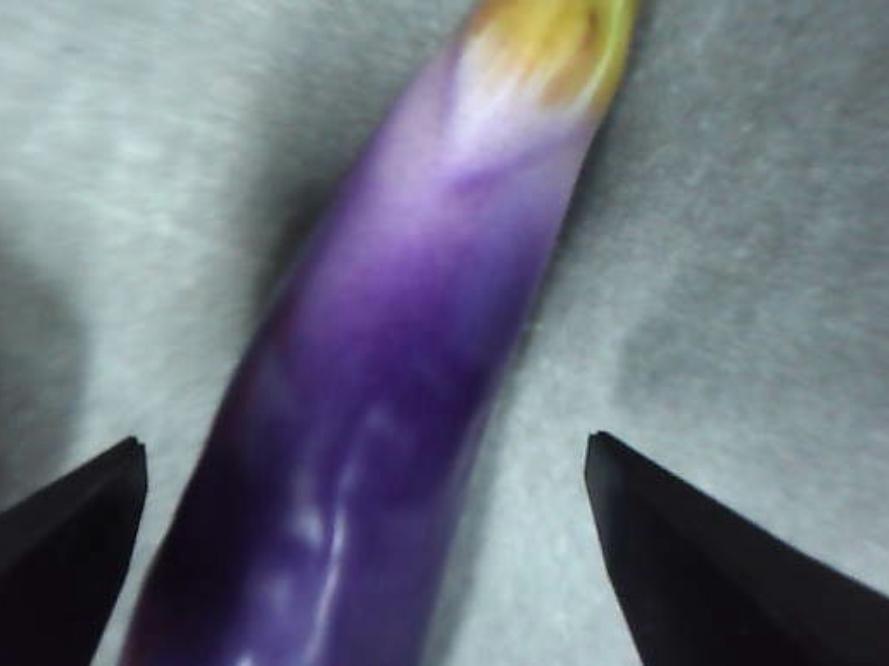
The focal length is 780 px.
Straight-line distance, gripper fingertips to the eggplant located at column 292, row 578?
3.3 centimeters
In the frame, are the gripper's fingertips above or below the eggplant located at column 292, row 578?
above
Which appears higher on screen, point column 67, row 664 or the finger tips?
the finger tips
